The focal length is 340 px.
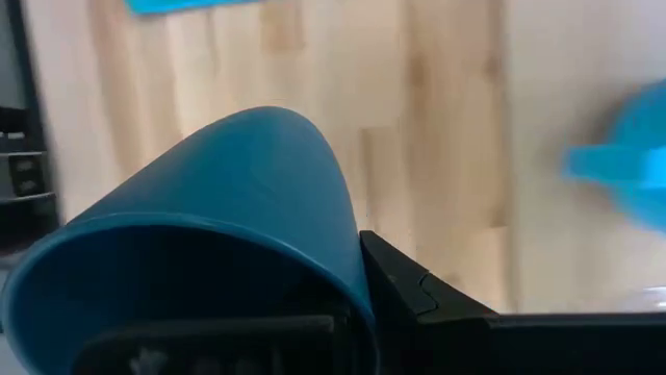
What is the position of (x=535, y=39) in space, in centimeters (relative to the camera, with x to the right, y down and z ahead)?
(11.2, -8.1, 18.5)

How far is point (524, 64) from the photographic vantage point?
0.186 m

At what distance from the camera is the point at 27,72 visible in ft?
1.143

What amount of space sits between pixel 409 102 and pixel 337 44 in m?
0.091

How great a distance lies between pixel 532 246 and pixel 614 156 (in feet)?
0.209

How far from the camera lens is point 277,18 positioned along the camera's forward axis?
334 mm

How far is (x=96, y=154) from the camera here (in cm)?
35.5

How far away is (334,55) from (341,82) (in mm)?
27

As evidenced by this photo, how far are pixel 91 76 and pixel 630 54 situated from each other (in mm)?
444

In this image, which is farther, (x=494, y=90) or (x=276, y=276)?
(x=494, y=90)

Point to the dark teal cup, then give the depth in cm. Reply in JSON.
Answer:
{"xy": [199, 220], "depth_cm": 6.2}

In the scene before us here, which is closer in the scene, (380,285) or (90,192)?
(380,285)

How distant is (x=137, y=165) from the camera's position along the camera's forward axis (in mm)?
355

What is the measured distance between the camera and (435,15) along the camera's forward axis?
0.326 meters

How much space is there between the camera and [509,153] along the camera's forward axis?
0.630ft

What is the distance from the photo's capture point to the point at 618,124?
0.539 ft

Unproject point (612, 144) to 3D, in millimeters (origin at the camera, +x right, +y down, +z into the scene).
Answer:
(137, -21, 164)

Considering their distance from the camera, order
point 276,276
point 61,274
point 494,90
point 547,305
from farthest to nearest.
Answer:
point 494,90 > point 547,305 > point 276,276 > point 61,274
